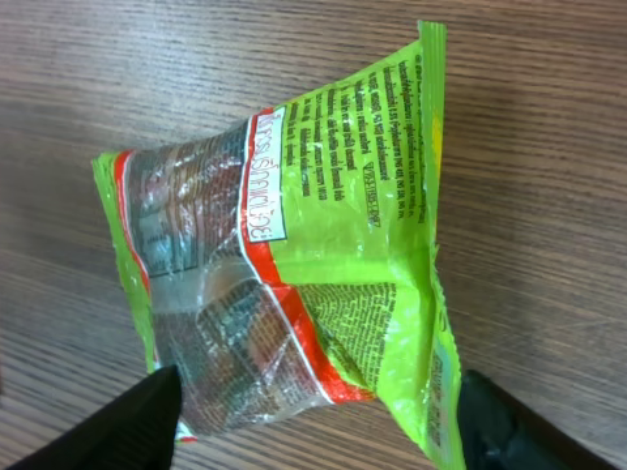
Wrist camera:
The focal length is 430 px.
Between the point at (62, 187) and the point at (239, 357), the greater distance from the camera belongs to the point at (62, 187).
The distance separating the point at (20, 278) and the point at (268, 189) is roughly 175 mm.
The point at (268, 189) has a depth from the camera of 140 mm.
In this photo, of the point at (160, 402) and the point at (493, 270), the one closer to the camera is the point at (160, 402).
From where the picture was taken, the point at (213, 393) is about 168 mm away.
